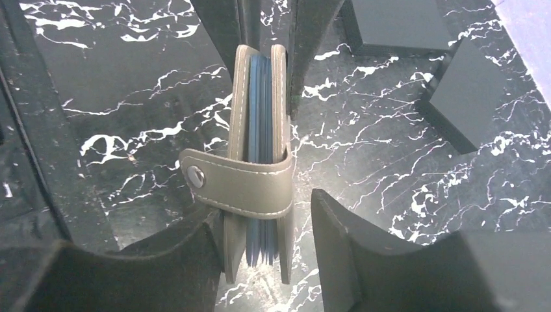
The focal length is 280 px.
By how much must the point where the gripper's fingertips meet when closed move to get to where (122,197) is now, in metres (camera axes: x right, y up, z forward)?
(-0.134, -0.015, 0.099)

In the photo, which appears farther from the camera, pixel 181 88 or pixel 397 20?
pixel 397 20

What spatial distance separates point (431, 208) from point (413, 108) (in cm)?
13.9

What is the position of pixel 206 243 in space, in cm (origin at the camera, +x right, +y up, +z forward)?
(-2.2, -2.6, 8.8)

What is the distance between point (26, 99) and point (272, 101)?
258mm

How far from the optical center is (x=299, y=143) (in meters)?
0.319

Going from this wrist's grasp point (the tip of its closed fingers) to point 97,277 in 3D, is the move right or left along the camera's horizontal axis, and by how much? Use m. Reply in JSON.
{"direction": "left", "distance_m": 0.023}

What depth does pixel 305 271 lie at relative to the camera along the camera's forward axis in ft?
0.943

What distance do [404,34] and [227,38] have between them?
35.6cm

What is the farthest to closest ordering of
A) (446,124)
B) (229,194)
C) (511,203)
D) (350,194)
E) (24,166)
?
(511,203), (446,124), (350,194), (24,166), (229,194)

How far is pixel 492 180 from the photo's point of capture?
413 mm

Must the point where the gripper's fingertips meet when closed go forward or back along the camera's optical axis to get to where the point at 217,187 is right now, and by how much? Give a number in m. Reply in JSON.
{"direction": "back", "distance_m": 0.046}

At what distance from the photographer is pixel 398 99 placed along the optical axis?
38.6cm

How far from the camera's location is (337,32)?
0.377 meters

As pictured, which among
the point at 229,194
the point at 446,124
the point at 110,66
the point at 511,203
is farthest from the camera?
the point at 511,203

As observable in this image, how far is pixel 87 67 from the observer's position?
26.4cm

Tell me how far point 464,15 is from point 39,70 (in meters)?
0.613

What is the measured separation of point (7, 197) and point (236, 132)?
238 millimetres

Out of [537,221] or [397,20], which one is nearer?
[397,20]

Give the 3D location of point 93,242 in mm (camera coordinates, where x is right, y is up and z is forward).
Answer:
(-154, -71, 236)

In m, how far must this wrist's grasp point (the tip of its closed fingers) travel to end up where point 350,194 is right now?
0.199

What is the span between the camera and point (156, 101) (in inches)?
10.92

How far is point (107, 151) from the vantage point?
0.253 m

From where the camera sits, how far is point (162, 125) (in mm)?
274

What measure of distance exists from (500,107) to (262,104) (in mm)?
521

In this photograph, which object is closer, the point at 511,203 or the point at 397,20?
the point at 397,20

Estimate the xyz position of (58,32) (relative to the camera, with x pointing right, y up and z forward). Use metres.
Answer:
(-0.205, 0.119, 0.262)
